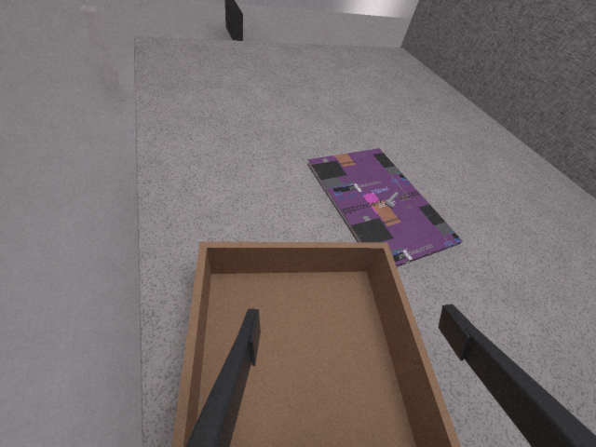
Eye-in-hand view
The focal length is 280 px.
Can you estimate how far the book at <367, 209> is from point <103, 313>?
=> approximately 114.6 cm
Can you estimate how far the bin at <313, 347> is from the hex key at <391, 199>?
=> approximately 26.8 cm
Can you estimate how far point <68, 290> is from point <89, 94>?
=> approximately 153.6 cm
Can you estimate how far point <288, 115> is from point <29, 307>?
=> approximately 123.4 cm
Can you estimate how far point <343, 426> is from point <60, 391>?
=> approximately 111.5 cm
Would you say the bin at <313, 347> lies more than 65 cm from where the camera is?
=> no
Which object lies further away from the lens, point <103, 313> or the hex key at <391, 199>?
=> point <103, 313>
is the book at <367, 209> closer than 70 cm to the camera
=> yes
